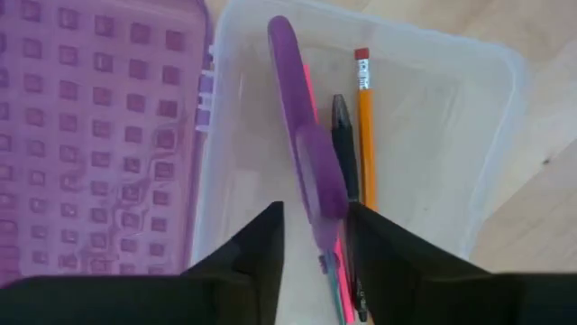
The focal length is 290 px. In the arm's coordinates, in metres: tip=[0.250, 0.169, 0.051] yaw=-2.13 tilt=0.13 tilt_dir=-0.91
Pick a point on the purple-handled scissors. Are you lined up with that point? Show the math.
Purple-handled scissors: pixel (306, 154)
Spot straight below the gripper: (317, 216)
Offset right in the picture ≈ -0.005 m
Offset up in the picture ≈ 0.025 m
Picture right, in the arm's axes = (cos(yaw), sin(yaw)) = (cos(-2.13), sin(-2.13)) = (-0.531, -0.848)
Picture up, in the arm's axes = (-sin(yaw), cos(yaw)) = (0.848, -0.531)
Move = offset right × picture right + offset up × picture up = -0.005 × (-0.531, -0.848) + 0.025 × (0.848, -0.531) = (0.024, -0.009) m
Target = tip + move = (0.250, 0.169) + (0.024, -0.009) = (0.274, 0.160) m
Distance to move = √(0.024² + (-0.009)²) = 0.026 m
Lined up (within 0.02 m)? 0.026 ≥ 0.02, so no
